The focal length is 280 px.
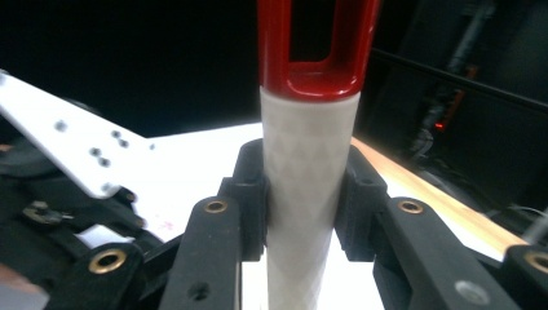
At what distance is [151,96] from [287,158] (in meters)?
1.08

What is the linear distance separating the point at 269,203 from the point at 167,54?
41.39 inches

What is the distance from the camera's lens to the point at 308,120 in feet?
0.22

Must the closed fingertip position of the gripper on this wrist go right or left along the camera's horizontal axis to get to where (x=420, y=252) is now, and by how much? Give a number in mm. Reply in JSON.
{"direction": "right", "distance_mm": 20}

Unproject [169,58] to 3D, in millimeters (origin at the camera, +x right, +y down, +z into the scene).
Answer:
(-373, -346, 1008)

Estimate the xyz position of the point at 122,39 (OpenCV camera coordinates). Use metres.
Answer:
(-0.488, -0.372, 0.899)

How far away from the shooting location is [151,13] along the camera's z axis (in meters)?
0.91

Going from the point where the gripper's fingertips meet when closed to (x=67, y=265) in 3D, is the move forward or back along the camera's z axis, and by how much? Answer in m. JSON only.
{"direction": "forward", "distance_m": 0.051}

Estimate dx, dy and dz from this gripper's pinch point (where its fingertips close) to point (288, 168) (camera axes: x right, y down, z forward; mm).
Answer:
(-5, -3, -36)

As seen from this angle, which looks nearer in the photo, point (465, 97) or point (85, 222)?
point (85, 222)

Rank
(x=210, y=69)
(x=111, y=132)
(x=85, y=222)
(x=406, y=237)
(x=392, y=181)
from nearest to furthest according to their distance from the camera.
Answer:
(x=406, y=237) → (x=111, y=132) → (x=85, y=222) → (x=392, y=181) → (x=210, y=69)

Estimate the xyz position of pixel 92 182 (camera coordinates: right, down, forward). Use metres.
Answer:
(-0.088, 0.014, 0.136)

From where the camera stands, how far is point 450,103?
67.55 inches

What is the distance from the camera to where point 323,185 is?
79mm

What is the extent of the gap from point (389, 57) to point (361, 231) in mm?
1261

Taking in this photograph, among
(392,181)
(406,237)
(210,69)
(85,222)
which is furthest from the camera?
(210,69)

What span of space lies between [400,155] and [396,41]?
701 mm

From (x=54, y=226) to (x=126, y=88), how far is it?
3.080 ft

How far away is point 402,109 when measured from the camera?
4.621 ft

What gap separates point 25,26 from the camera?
0.76m

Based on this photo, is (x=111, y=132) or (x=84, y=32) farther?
(x=84, y=32)

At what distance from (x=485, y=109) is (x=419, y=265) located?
1911 mm

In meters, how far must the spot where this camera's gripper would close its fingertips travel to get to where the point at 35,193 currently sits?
0.14

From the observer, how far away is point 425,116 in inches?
66.51

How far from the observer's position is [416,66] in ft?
3.53

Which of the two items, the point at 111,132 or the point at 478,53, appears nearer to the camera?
the point at 111,132

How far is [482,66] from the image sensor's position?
1597 millimetres
